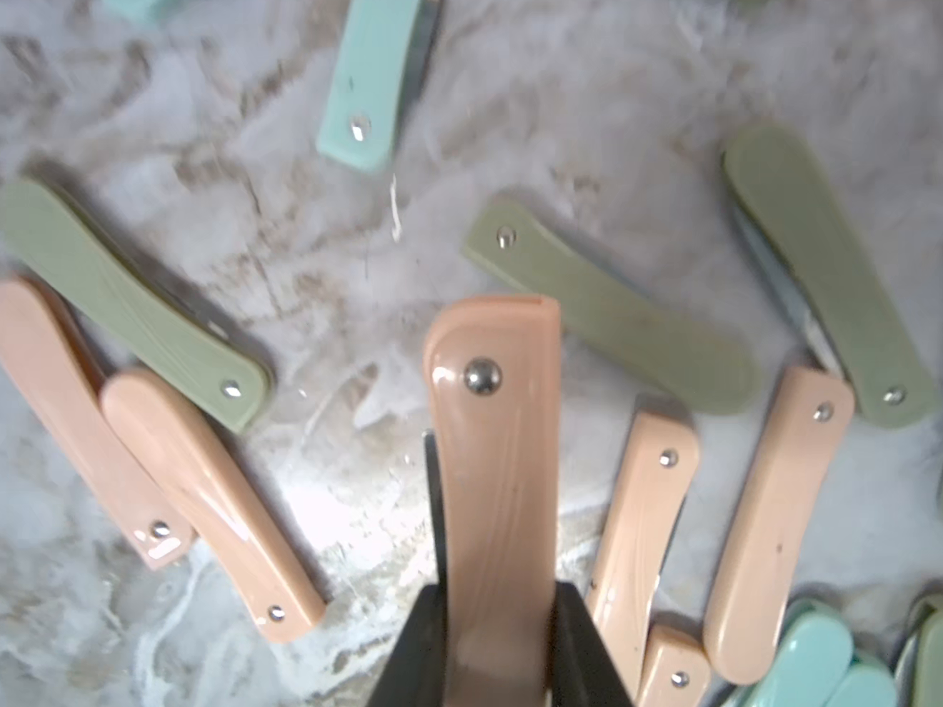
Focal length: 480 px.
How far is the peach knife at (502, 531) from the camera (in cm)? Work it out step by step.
Real size ≈ 2.2 cm
Edges: (435, 530), (556, 532)
Size in pixels = √((556 − 435)² + (532 − 530)²) = 121 px
Distance = focal length × real size / size in pixels = 480 × 2.2 / 121 = 8.7 cm
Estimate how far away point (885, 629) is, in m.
0.17
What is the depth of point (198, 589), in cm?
17.1
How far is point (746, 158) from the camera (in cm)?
13.9
